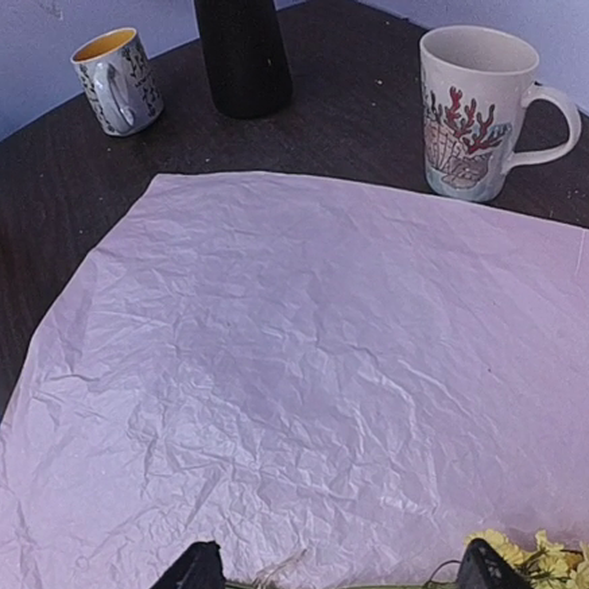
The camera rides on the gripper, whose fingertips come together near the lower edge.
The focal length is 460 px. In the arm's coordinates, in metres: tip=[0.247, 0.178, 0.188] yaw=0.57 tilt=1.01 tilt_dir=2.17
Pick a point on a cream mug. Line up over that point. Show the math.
Cream mug: pixel (480, 88)
Spot straight below the gripper: (355, 582)
Error right in the picture ≈ 0.105 m
Error up in the picture ≈ 0.287 m
Picture right, in the arm's axes = (cos(yaw), sin(yaw)) = (cos(0.57), sin(0.57)) = (0.842, 0.540)
Picture up, in the arm's axes = (-sin(yaw), cos(yaw)) = (-0.540, 0.842)
Move = error right × picture right + error up × picture up = 0.105 × (0.842, 0.540) + 0.287 × (-0.540, 0.842) = (-0.067, 0.298) m
Goal = tip + move = (0.247, 0.178) + (-0.067, 0.298) = (0.180, 0.476) m
Distance to move = √((-0.067)² + 0.298²) = 0.305 m
Already lined up (within 0.02 m)? 0.305 ≥ 0.02, so no
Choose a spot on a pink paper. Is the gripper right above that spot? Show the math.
Pink paper: pixel (357, 376)
Spot straight below the gripper: (355, 582)
Error right in the picture ≈ 0.006 m
Error up in the picture ≈ 0.136 m
Picture right, in the arm's axes = (cos(yaw), sin(yaw)) = (cos(0.57), sin(0.57)) = (0.842, 0.540)
Picture up, in the arm's axes = (-sin(yaw), cos(yaw)) = (-0.540, 0.842)
Move = error right × picture right + error up × picture up = 0.006 × (0.842, 0.540) + 0.136 × (-0.540, 0.842) = (-0.068, 0.118) m
Goal = tip + move = (0.247, 0.178) + (-0.068, 0.118) = (0.179, 0.296) m
Distance to move = √((-0.068)² + 0.118²) = 0.136 m
Lined up (within 0.02 m)? 0.136 ≥ 0.02, so no
